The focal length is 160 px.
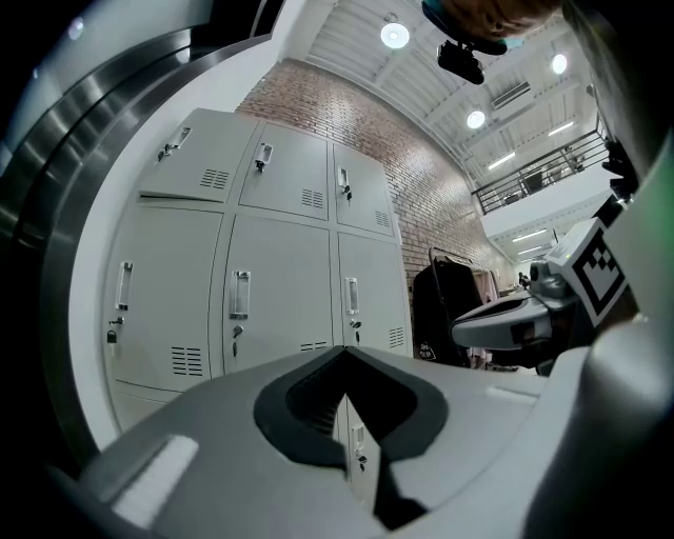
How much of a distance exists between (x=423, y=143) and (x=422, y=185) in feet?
6.010

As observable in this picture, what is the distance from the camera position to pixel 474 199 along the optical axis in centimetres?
347.4

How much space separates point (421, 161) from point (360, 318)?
9.302ft

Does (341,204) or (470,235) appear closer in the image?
(341,204)

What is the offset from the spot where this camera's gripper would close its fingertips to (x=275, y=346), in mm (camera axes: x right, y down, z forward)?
(-148, 126, 210)

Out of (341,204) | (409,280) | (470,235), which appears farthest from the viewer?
(470,235)

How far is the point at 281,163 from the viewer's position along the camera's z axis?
1.478 ft

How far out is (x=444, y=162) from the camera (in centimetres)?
294.4

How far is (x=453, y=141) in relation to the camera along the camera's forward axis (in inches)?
133.51

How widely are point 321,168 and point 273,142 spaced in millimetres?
201

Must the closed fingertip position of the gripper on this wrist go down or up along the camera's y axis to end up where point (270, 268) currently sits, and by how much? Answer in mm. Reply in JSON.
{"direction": "up", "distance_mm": 48}

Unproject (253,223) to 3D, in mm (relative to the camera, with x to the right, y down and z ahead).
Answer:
(-216, -110, 369)

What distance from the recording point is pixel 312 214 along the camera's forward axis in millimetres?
458

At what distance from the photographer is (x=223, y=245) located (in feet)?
1.062

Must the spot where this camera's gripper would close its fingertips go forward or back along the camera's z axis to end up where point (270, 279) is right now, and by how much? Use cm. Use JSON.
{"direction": "forward", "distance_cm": 24.7}

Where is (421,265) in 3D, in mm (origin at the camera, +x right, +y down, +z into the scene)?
(753, -9, 1336)

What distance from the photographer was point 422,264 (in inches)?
53.13

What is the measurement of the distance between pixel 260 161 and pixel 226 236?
9.63 inches

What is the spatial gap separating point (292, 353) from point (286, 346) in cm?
1.9

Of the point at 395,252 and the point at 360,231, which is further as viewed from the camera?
the point at 395,252

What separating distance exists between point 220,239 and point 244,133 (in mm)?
415

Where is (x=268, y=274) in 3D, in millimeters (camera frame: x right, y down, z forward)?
(-166, 18, 357)

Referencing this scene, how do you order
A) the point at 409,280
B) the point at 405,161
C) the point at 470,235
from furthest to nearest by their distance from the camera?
the point at 470,235 → the point at 405,161 → the point at 409,280

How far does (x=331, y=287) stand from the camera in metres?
0.424

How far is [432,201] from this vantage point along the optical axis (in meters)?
1.832

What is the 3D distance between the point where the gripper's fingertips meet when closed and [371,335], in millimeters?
371

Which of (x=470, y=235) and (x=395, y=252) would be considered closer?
(x=395, y=252)
